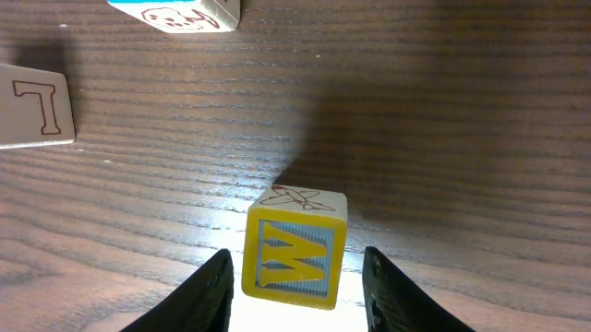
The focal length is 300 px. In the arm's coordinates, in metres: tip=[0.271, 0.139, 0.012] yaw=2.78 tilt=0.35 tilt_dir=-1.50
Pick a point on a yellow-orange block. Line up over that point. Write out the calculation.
Yellow-orange block: pixel (296, 224)
Where the gripper would land: (292, 274)
Gap right in the image ≈ 0.002 m
Gap up in the image ≈ 0.018 m
Image right, in the arm's axes = (cos(yaw), sin(yaw)) = (cos(2.78), sin(2.78)) = (-0.935, 0.354)
Image up, in the arm's axes = (-sin(yaw), cos(yaw)) = (-0.354, -0.935)
Move = gap right × image right + gap up × image up = 0.002 × (-0.935, 0.354) + 0.018 × (-0.354, -0.935) = (-0.008, -0.016) m
Goal = tip + move = (0.271, 0.139) + (-0.008, -0.016) = (0.263, 0.123) m
Length of the move = √((-0.008)² + (-0.016)²) = 0.018 m
Lined up before moving (within 0.02 m)? 0.018 < 0.02, so yes
